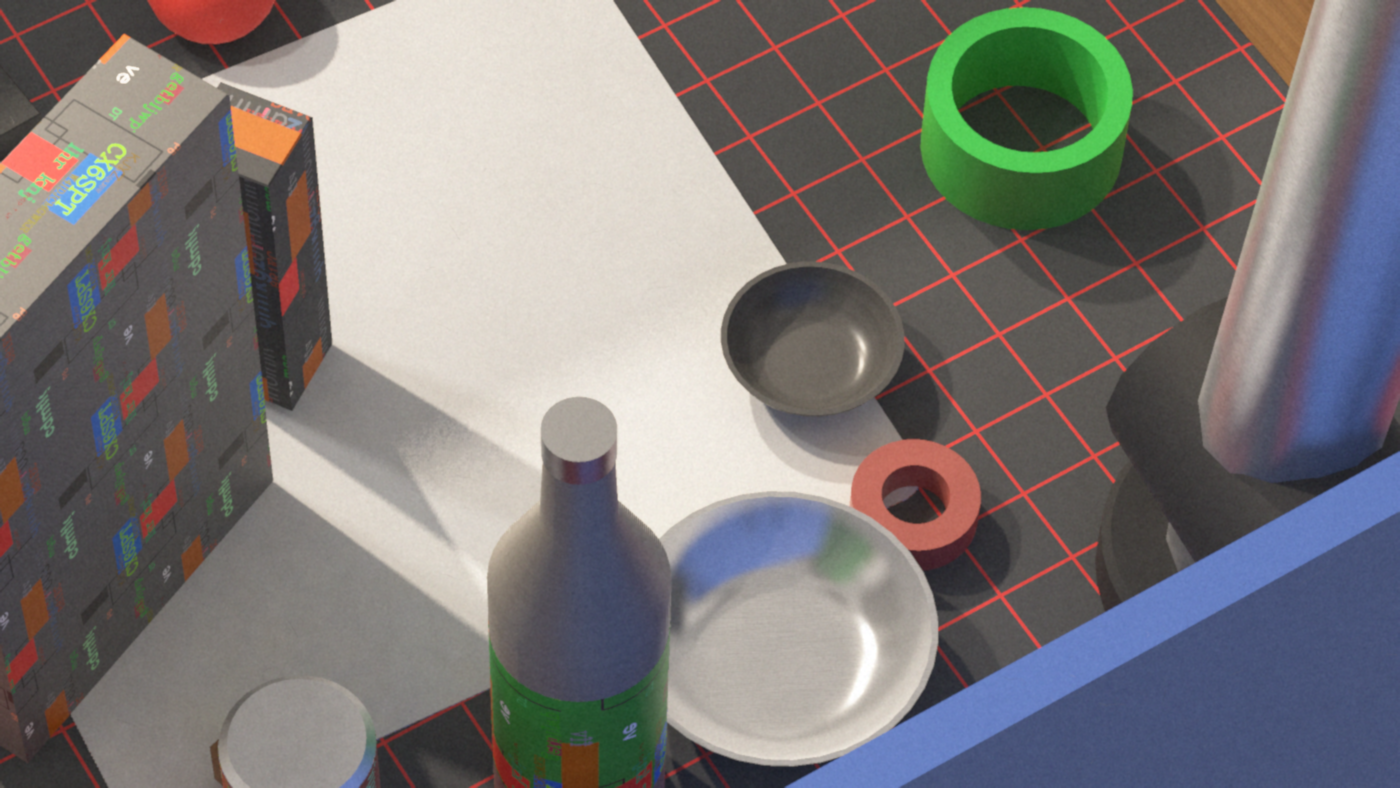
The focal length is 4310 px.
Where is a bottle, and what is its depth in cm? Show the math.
Location: (579, 623)
Endpoints: (487, 592), (670, 592)
Size in pixels = 670 - 487 = 183 px
Physical size ~ 7.5 cm
Depth = focal length * physical size / size in pixels = 4310 * 7.5 / 183 = 176.6 cm
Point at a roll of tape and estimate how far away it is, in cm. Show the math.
Location: (1037, 63)
Endpoints: (924, 106), (1126, 130)
Size in pixels = sqrt((1126 - 924)**2 + (130 - 106)**2) = 203 px
Physical size ~ 9.8 cm
Depth = focal length * physical size / size in pixels = 4310 * 9.8 / 203 = 208.1 cm
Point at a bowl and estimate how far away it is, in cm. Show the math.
Location: (812, 338)
Endpoints: (721, 339), (903, 339)
Size in pixels = 903 - 721 = 182 px
Physical size ~ 8.6 cm
Depth = focal length * physical size / size in pixels = 4310 * 8.6 / 182 = 203.7 cm
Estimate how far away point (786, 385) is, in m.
2.040
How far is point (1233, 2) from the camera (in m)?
3.373
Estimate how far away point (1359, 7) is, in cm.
160.8
